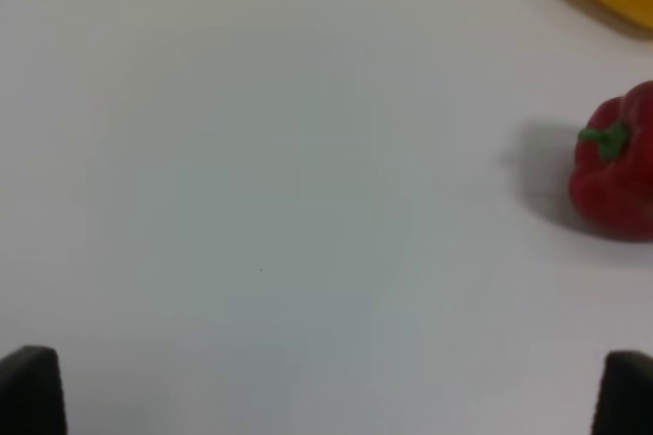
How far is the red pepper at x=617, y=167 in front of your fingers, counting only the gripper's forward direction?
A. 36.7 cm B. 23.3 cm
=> B. 23.3 cm
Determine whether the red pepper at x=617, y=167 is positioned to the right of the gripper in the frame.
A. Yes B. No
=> A. Yes
